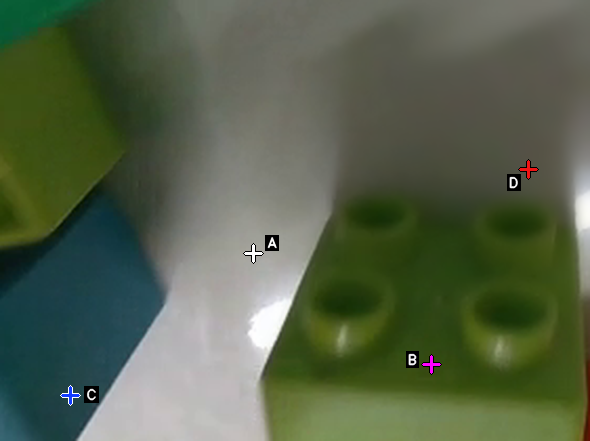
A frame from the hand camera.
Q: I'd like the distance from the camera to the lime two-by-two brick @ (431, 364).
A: 8.0 cm or so.
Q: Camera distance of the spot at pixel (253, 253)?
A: Roughly 11.3 cm.
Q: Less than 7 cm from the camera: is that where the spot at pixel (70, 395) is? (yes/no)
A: No
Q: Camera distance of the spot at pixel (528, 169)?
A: 9.5 cm, roughly.
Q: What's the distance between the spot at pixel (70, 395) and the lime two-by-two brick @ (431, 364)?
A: They're about 4.4 cm apart.
